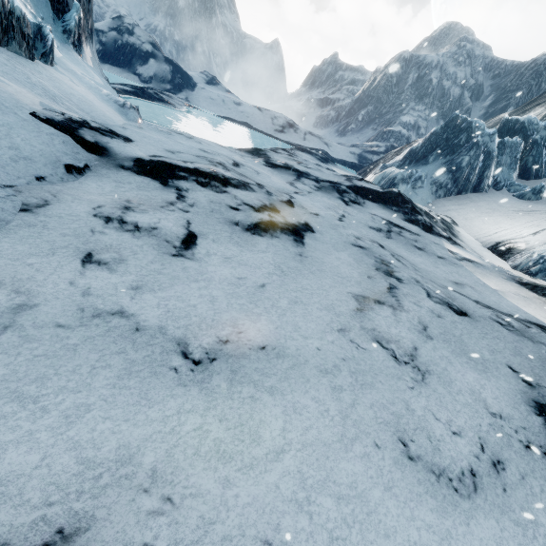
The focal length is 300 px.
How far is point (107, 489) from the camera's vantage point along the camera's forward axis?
2006 mm

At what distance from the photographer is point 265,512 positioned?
89.2 inches

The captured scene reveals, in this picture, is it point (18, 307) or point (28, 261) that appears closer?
point (18, 307)

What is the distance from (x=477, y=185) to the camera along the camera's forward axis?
2379cm

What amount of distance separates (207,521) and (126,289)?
2.50 meters

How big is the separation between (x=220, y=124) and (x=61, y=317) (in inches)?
1211

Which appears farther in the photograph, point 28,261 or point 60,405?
point 28,261

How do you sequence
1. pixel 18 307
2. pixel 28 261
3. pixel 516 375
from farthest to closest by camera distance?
1. pixel 516 375
2. pixel 28 261
3. pixel 18 307

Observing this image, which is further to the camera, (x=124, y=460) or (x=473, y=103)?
(x=473, y=103)

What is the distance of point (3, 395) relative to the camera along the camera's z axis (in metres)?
2.25

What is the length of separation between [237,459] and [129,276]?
2.49m

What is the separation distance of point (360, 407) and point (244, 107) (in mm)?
45928

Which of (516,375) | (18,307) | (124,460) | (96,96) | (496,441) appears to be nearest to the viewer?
(124,460)

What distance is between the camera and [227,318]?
152 inches

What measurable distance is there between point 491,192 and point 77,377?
29366 millimetres

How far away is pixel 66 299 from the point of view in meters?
3.16

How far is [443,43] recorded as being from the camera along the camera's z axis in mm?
78314

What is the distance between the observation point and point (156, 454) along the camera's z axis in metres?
2.31

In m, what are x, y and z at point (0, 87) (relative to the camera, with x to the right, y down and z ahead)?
(-5.71, -3.88, 6.09)

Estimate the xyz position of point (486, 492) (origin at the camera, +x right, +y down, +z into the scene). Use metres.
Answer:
(2.12, 2.17, 3.15)

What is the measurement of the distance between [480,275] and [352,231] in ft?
16.4

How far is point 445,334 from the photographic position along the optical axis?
18.6 feet

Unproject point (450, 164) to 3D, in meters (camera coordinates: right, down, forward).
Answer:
(13.83, -8.55, 24.07)
